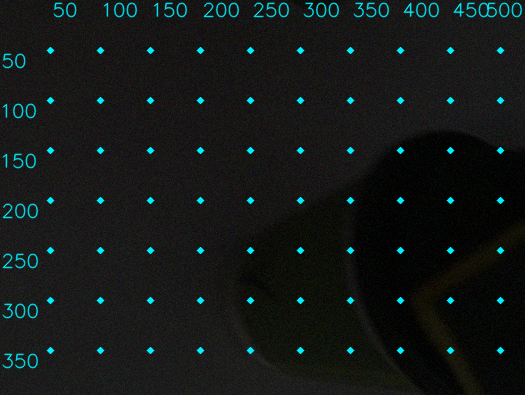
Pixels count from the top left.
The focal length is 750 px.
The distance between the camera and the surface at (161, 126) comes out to 333 mm.
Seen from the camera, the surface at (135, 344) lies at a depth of 301 mm.
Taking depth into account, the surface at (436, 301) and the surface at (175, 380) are 143 mm apart.
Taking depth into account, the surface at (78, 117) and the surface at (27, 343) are 95 mm apart.
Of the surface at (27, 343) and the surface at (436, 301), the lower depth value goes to the surface at (436, 301).
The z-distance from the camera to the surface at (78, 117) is 311 mm.
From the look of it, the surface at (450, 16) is 466 mm from the camera.
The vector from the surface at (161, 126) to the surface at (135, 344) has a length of 96 mm.
